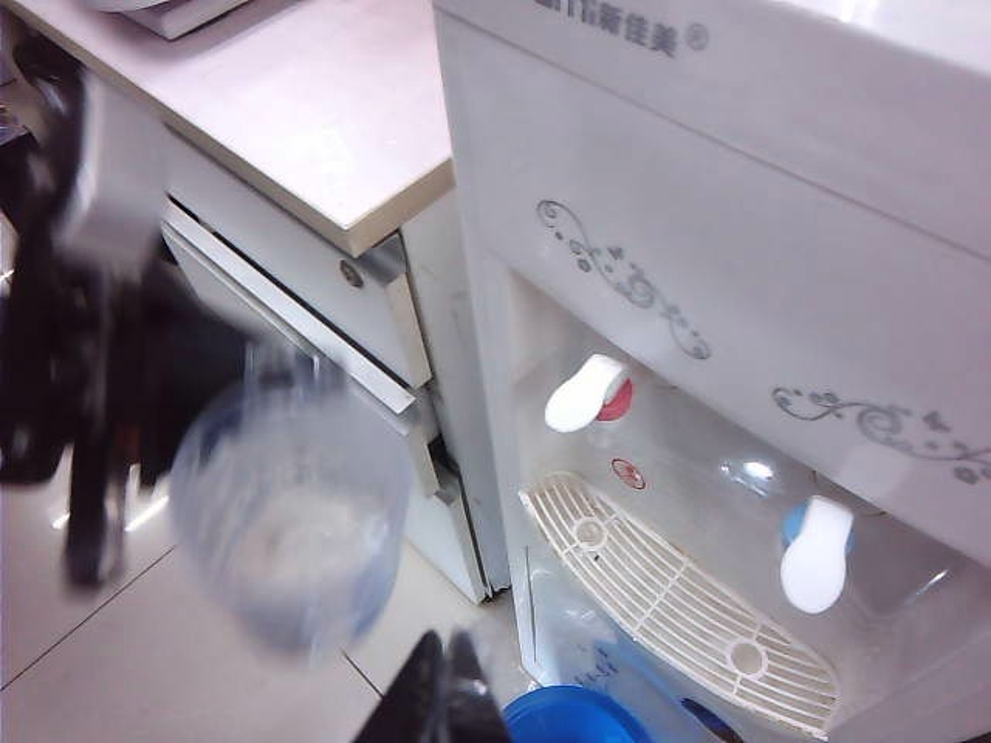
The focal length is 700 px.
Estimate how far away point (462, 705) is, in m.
0.081
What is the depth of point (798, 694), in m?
0.413
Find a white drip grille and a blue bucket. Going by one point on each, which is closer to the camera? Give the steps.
White drip grille: pixel (672, 607), depth ≈ 44.8 cm
Blue bucket: pixel (552, 712), depth ≈ 79.1 cm
Comparison: 44.8 < 79.1
Answer: white drip grille
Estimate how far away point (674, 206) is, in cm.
21.9
